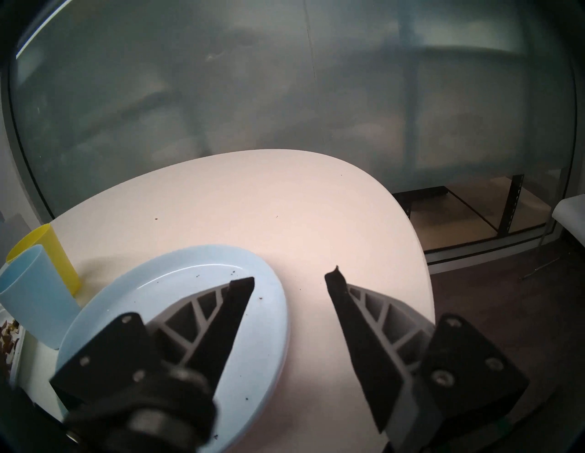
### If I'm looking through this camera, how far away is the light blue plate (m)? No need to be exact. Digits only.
0.13

